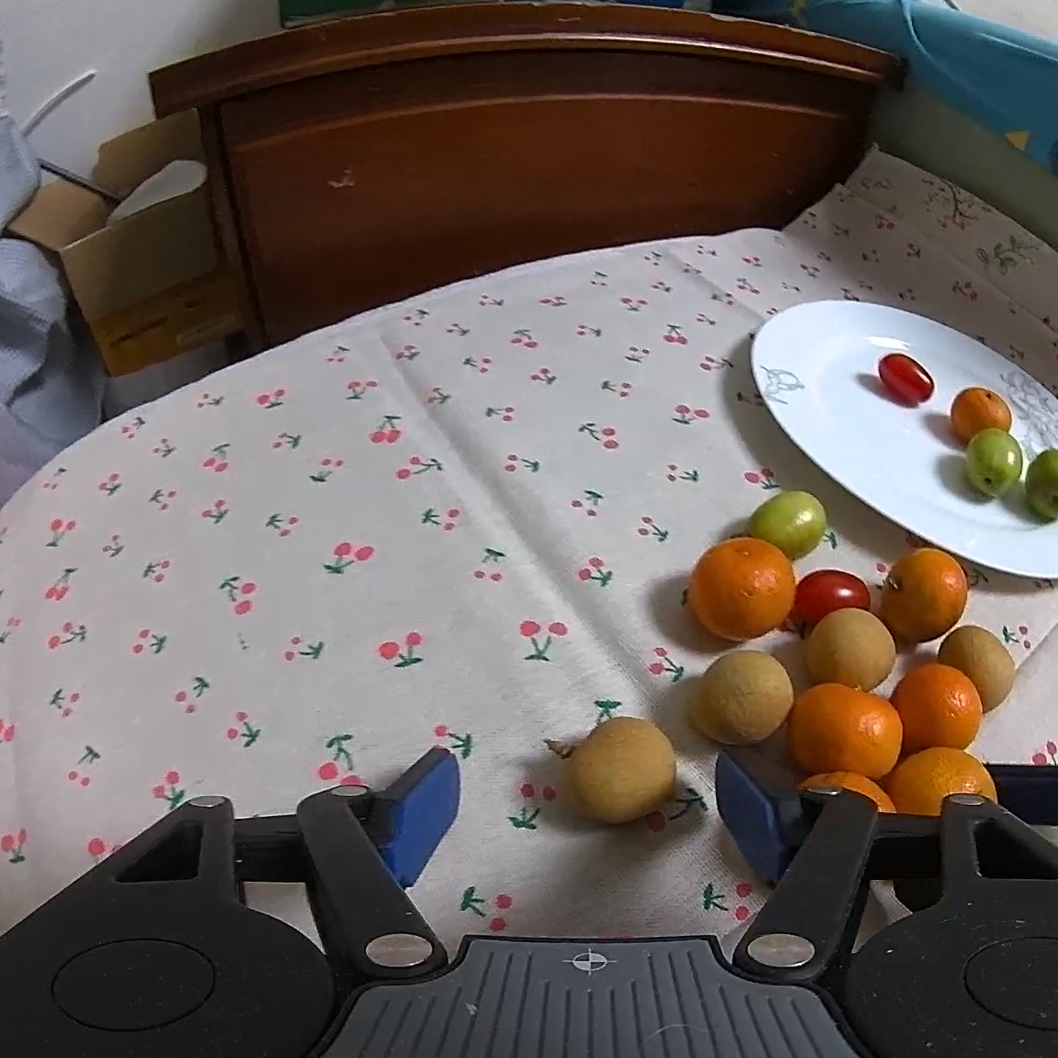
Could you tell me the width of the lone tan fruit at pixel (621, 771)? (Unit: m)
0.029 meters wide.
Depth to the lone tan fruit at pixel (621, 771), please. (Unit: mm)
It's about 157 millimeters away.
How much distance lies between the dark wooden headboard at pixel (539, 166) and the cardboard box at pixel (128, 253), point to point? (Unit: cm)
Roughly 31.0 centimeters in a straight line.
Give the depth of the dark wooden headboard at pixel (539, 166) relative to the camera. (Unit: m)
0.331 meters from the camera.
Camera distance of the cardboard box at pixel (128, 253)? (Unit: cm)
33.8 centimeters.
